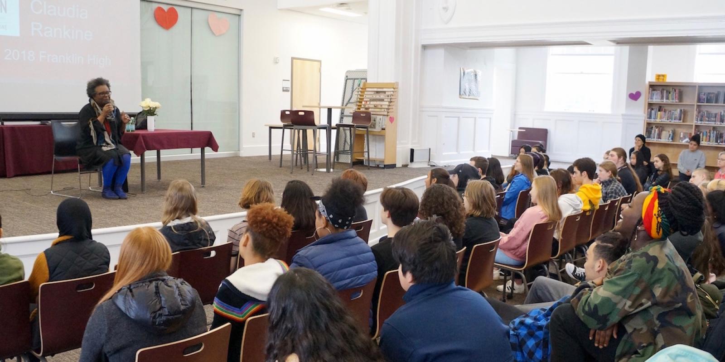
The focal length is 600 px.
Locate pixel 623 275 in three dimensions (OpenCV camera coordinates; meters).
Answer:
(0.90, 0.33, 2.07)

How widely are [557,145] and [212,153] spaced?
7728 millimetres

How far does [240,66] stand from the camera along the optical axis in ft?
39.8

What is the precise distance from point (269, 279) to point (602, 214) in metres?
3.72

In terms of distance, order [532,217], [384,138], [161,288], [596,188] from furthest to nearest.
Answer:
[384,138] > [596,188] > [532,217] > [161,288]

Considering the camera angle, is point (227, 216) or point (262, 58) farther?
point (262, 58)

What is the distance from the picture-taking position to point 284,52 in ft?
42.2

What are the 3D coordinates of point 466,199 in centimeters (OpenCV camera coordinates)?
(65, 11, 376)

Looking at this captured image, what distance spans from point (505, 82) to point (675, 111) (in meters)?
3.97

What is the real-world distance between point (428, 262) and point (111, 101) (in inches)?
236

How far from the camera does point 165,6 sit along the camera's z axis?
10.7m

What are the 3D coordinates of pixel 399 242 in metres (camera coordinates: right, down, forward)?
(0.12, 0.20, 1.92)

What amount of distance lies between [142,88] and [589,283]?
9.70m

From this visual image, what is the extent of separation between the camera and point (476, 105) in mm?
12508

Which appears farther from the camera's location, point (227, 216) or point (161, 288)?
point (227, 216)

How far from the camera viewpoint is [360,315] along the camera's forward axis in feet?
8.84

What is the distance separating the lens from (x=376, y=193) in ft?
18.5

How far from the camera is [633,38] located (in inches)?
369

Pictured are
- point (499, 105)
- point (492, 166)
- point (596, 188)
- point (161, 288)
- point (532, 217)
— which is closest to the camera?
point (161, 288)

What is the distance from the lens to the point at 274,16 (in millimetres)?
12625

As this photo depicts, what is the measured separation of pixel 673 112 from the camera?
1169 centimetres

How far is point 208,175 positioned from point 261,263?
7209 mm

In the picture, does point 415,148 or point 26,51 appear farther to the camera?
point 415,148
